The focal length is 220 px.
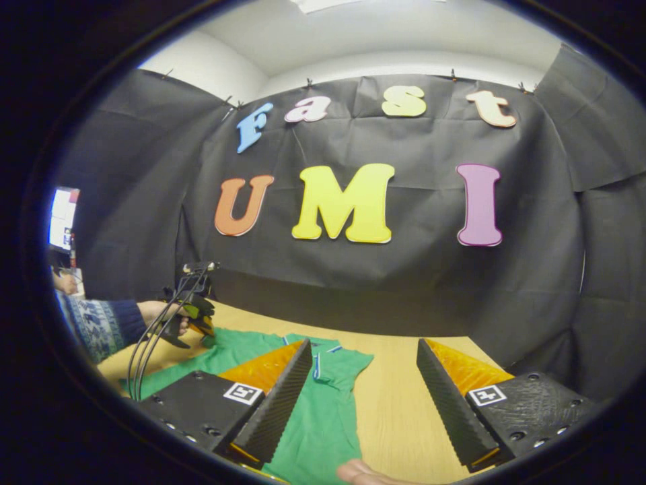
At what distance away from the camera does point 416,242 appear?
1.970ft

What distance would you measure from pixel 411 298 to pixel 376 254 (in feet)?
0.649

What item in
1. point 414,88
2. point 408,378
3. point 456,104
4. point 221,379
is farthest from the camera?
point 414,88

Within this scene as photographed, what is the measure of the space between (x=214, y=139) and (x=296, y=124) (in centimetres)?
54.0

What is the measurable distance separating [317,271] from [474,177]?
620mm

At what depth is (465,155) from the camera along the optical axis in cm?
57.3

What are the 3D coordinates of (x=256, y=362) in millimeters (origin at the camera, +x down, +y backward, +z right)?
(79, -105, -44)

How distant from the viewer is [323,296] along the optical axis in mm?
701

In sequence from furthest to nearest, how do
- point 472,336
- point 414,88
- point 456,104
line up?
point 414,88, point 456,104, point 472,336

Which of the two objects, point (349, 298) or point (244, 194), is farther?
point (244, 194)

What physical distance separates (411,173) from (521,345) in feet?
2.603

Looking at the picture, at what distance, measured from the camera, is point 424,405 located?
26.3 cm

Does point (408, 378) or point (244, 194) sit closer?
point (408, 378)

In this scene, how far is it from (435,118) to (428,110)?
6.4 cm

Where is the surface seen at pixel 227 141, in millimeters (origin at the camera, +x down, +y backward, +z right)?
(-626, -988, -564)

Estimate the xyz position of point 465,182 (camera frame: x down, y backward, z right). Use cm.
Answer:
(-22.3, -53.9, 43.3)

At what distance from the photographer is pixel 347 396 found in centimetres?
32.0

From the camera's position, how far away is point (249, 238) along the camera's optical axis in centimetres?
81.8

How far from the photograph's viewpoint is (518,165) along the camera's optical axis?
46.6cm

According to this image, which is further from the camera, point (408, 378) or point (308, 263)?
point (308, 263)

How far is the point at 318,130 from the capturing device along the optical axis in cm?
82.4

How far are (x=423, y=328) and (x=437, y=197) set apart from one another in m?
0.500

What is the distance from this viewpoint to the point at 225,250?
33.18 inches
